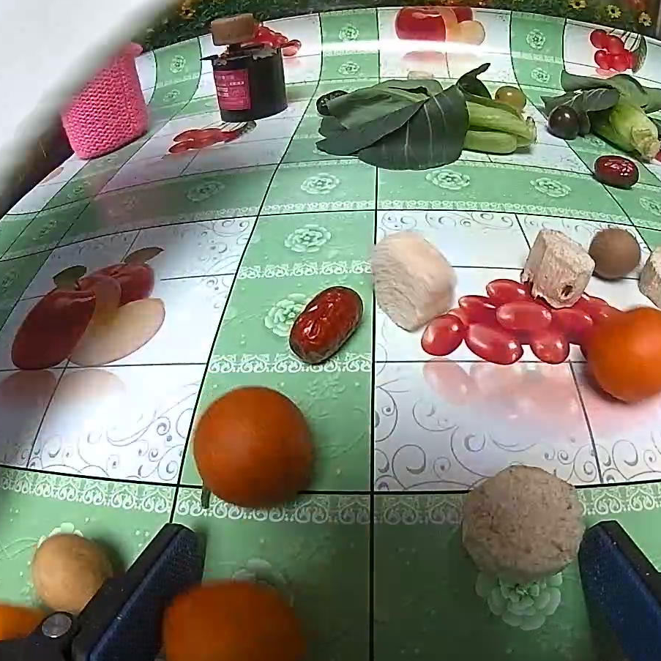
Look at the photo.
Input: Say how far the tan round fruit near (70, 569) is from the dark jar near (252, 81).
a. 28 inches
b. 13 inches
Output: b. 13 inches
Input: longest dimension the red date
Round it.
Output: 1 inch
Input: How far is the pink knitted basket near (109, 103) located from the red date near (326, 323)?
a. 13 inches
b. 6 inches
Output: a. 13 inches
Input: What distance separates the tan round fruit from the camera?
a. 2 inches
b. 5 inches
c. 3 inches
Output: c. 3 inches
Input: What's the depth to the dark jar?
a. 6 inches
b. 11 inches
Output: b. 11 inches
